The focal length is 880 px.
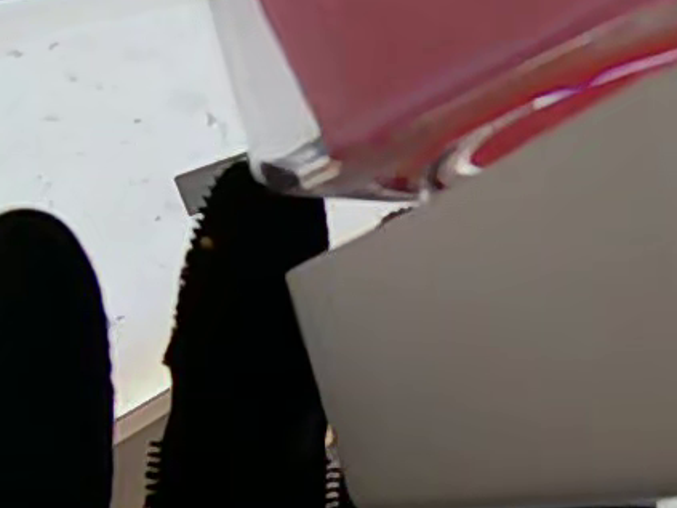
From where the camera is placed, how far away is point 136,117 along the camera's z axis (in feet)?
2.498

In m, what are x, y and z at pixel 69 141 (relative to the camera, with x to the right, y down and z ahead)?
(-0.206, -0.084, 0.714)

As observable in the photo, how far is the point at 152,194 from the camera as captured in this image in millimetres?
749

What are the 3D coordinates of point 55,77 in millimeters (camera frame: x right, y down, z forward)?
(-218, -134, 723)

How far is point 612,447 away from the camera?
0.236 feet

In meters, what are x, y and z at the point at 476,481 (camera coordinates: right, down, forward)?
(0.013, 0.022, 0.082)

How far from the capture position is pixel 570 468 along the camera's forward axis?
75 mm

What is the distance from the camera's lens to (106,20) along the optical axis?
77.3cm

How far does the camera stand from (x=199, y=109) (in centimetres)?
80.7

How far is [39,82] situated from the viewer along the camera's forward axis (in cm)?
71.4

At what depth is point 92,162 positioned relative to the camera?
0.721 metres

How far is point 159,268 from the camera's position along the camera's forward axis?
729 millimetres
